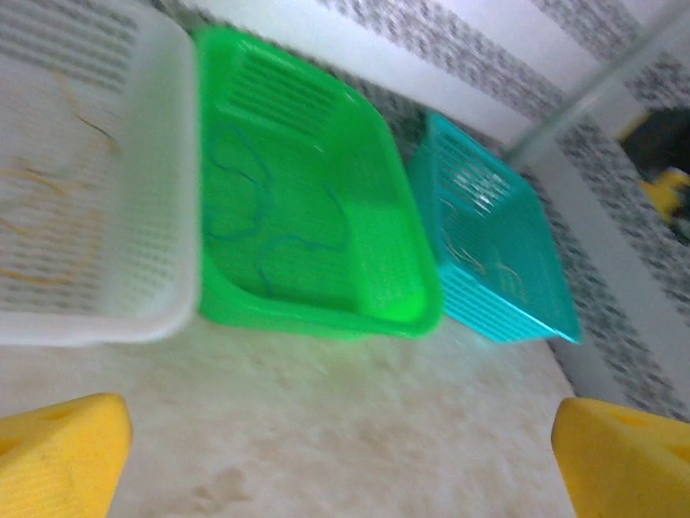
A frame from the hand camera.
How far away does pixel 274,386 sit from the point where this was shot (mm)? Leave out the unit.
383
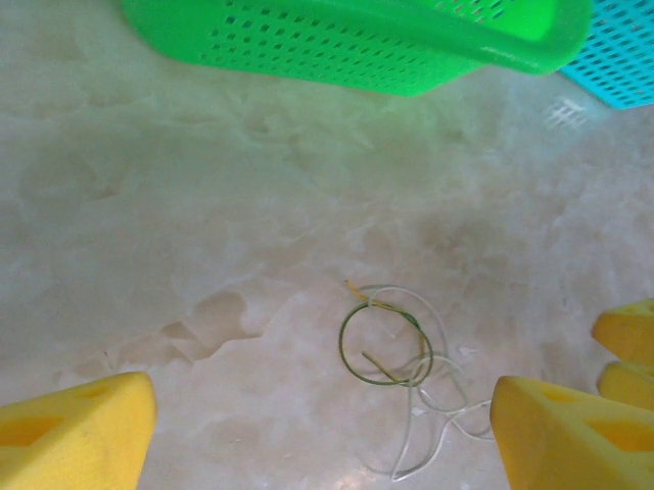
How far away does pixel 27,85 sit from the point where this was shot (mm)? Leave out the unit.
174
